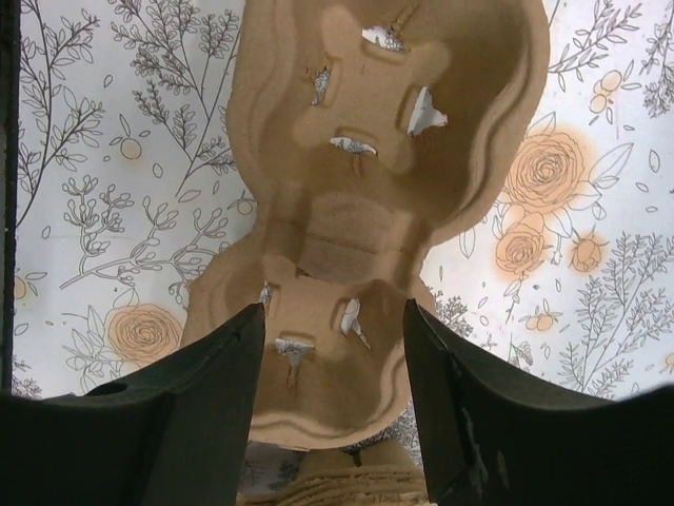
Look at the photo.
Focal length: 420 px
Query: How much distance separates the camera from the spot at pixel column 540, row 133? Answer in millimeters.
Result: approx. 195 millimeters
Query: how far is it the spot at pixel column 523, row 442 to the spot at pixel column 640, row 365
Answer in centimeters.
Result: approx. 26.9 centimeters
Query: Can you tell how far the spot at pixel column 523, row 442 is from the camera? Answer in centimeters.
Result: approx. 5.4 centimeters
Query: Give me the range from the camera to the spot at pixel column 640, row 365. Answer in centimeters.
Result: approx. 25.9 centimeters
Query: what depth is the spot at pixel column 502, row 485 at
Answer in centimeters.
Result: approx. 6.5 centimeters
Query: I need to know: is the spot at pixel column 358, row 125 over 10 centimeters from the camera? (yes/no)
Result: yes
